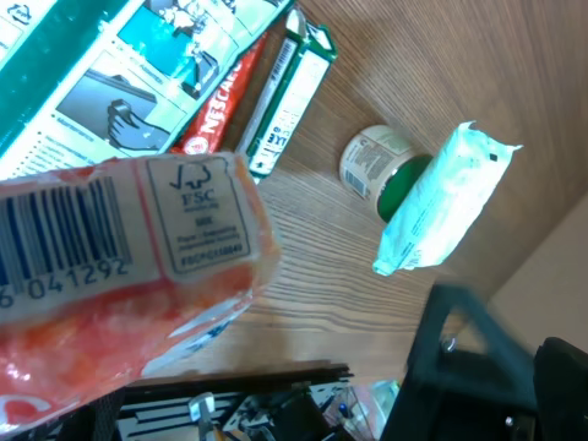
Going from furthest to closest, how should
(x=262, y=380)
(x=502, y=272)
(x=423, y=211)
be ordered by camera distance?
(x=502, y=272) > (x=262, y=380) > (x=423, y=211)

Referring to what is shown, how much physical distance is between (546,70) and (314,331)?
0.415 metres

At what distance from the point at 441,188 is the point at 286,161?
0.122 meters

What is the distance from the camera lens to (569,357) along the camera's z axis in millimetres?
77

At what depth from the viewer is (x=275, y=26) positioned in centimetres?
24.7

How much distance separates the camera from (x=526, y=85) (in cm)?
41.9

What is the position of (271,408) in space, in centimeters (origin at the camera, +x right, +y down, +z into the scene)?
(-2.8, 24.2, 51.4)

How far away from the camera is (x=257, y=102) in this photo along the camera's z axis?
26.4 centimetres

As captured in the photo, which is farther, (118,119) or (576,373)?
(118,119)

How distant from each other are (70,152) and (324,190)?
0.200m

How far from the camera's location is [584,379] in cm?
7.1

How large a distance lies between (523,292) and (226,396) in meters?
0.690

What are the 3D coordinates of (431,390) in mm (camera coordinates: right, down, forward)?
(68, 84, 190)

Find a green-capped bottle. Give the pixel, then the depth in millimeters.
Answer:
(381, 165), 311 millimeters

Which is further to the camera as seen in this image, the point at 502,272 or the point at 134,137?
the point at 502,272

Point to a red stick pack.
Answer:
[227,99]

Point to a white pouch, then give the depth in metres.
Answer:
(447, 195), 0.265 metres

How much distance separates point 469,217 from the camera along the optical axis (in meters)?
0.296

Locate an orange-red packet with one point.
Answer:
(99,282)

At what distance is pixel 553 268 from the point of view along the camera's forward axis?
79.5 cm

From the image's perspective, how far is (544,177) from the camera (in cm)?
59.5
